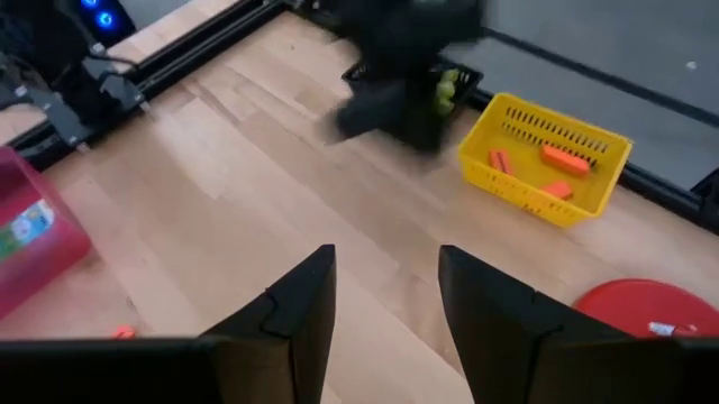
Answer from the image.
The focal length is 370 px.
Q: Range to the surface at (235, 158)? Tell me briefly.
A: Roughly 50.4 centimetres.
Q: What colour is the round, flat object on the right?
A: Red
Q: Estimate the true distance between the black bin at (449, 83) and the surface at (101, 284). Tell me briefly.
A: approx 47.8 centimetres
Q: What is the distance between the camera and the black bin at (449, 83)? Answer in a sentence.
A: It's roughly 44.2 centimetres from the lens.
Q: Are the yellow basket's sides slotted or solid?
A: Slotted
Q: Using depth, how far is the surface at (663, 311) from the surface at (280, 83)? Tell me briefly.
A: ~54.9 centimetres
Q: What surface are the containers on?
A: A light wooden tabletop
